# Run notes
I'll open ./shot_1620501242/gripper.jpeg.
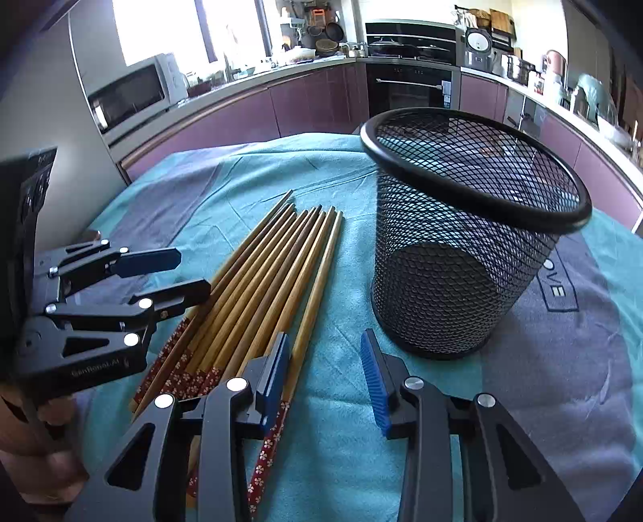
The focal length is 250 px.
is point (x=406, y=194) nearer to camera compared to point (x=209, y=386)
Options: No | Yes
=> Yes
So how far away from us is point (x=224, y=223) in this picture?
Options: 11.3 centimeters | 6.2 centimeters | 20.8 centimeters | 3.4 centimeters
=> 20.8 centimeters
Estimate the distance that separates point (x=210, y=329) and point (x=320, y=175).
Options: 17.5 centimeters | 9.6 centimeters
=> 17.5 centimeters
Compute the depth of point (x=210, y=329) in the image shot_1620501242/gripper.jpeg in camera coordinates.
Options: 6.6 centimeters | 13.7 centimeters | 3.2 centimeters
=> 13.7 centimeters
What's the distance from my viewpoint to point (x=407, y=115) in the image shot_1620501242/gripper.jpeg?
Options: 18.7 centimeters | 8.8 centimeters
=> 8.8 centimeters
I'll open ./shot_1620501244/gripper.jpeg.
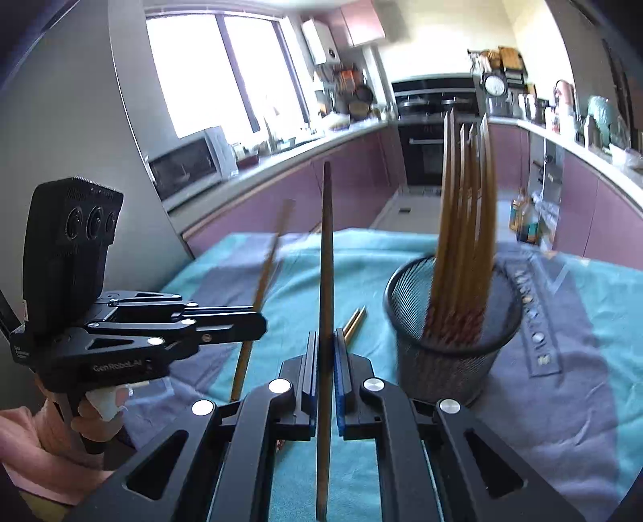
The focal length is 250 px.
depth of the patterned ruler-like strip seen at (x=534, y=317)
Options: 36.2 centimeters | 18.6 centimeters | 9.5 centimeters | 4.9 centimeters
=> 18.6 centimeters
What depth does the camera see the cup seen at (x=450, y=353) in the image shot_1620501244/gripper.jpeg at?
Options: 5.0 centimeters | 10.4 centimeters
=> 10.4 centimeters
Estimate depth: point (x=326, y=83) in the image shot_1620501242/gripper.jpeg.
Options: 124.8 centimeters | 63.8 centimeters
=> 124.8 centimeters
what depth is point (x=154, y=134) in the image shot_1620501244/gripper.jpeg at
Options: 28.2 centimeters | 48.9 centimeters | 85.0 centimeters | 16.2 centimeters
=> 85.0 centimeters
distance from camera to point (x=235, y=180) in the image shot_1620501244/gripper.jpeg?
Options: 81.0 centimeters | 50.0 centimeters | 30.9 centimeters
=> 81.0 centimeters
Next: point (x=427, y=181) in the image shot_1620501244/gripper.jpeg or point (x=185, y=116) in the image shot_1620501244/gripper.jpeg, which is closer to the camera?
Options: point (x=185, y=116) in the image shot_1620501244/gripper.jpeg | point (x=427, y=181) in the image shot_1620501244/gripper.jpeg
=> point (x=185, y=116) in the image shot_1620501244/gripper.jpeg
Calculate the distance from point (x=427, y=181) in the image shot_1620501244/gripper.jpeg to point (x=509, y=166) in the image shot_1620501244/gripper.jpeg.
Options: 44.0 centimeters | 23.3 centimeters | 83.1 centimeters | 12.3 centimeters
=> 83.1 centimeters
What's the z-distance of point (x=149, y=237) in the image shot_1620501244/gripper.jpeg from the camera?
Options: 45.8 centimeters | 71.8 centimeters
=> 45.8 centimeters
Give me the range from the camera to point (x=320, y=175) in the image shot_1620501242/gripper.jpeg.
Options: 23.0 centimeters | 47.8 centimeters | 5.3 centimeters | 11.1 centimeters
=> 23.0 centimeters
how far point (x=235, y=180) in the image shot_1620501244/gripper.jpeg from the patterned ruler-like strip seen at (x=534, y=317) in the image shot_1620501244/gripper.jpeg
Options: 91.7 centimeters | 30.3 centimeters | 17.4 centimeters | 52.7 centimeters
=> 91.7 centimeters
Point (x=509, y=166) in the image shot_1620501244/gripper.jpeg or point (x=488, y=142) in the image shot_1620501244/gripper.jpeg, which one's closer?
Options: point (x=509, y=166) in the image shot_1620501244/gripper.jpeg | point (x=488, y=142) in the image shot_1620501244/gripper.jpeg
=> point (x=488, y=142) in the image shot_1620501244/gripper.jpeg
